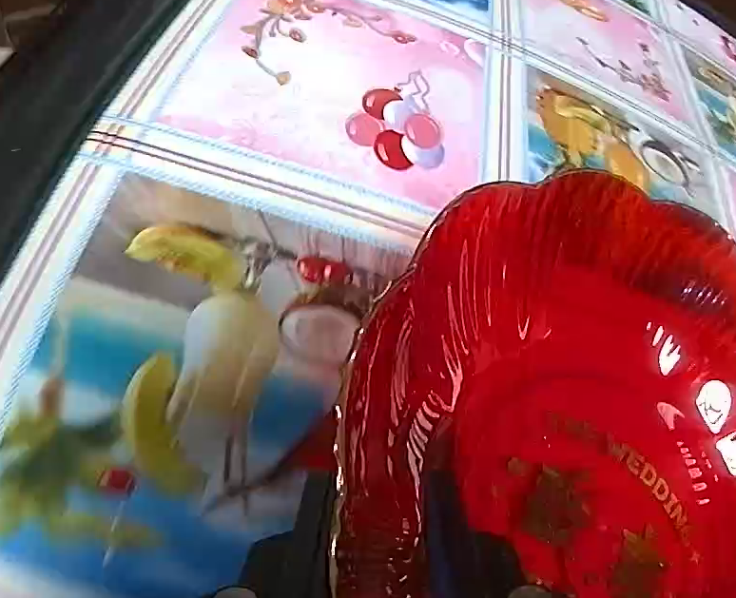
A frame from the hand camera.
Which is nearer to the camera, would you say: the spot at (473, 243) or the spot at (622, 268)? Answer in a sentence. Answer: Of the spot at (622, 268) and the spot at (473, 243), the one nearer the lens is the spot at (473, 243).
Which is nearer to the camera, would you say: the spot at (106, 500) or the red wedding plate at pixel (604, 456)? Answer in a sentence. Answer: Of the red wedding plate at pixel (604, 456) and the spot at (106, 500), the one nearer the lens is the spot at (106, 500).
Less than 10 cm between the lens and the spot at (526, 526)? Write 1 for yes and 0 for no. Answer: 0
How far away does the spot at (472, 355) sit from the point where this was shot? [cm] Answer in a sentence. Answer: The camera is separated from the spot at (472, 355) by 16.0 cm.
